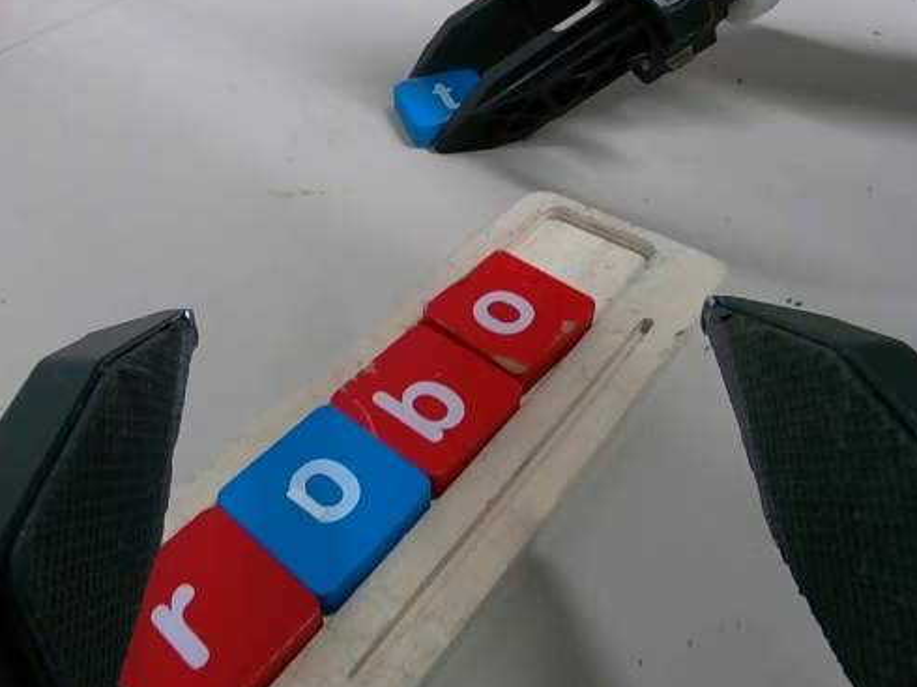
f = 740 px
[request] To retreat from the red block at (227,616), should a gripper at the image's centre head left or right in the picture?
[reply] right
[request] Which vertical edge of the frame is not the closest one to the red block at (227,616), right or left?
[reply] right
